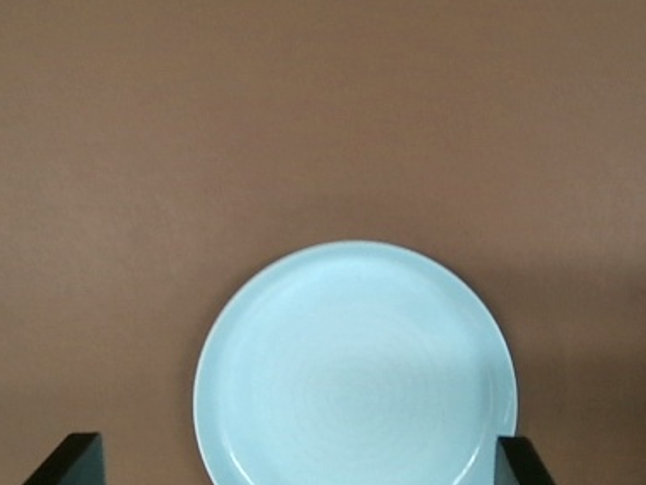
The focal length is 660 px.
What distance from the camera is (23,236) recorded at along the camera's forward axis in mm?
407

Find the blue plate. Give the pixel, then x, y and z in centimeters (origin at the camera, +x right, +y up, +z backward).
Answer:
(354, 395), at (1.9, -9.1, -39.7)

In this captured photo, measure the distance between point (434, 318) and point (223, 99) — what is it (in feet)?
0.607

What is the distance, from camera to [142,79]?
0.407 m

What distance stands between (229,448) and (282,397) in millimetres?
43

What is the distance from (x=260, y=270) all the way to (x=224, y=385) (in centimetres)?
7.1

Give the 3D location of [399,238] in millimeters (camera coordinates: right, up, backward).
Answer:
(46, 3, -404)

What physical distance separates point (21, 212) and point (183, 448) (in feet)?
0.571

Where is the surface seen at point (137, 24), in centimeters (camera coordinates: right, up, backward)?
(-11.5, 13.5, -40.8)

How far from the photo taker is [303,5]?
1.333 ft

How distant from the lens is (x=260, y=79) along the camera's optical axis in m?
0.406

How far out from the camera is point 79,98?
0.407 metres

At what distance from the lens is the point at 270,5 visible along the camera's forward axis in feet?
1.334

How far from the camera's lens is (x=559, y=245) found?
0.402 meters

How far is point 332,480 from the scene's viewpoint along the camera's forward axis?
39.6 centimetres
